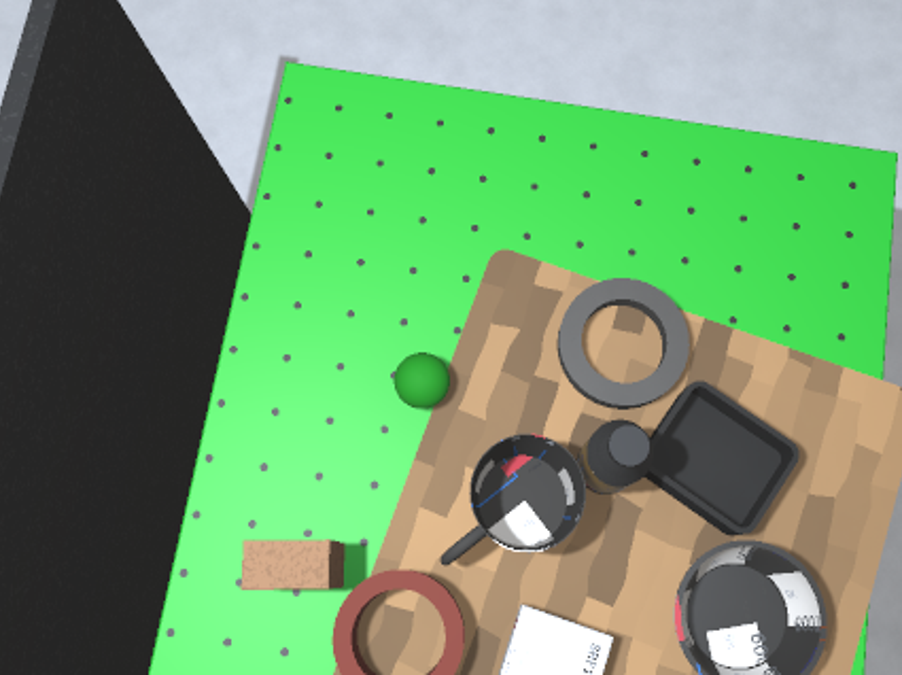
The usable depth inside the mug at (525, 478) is 4 inches.
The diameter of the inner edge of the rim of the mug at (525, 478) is 4 inches.
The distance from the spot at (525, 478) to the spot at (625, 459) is 7 inches.
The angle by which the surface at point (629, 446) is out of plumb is 90°.
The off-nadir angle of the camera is 12°.
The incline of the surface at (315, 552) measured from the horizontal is 1°.
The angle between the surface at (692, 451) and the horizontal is 0°.
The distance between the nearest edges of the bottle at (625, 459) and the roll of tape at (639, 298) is 1 inch.
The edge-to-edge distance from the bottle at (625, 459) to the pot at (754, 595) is 3 inches.
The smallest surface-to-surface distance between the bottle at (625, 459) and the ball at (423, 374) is 5 inches.
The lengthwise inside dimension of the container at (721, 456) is 4 inches.
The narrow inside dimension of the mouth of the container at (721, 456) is 3 inches.
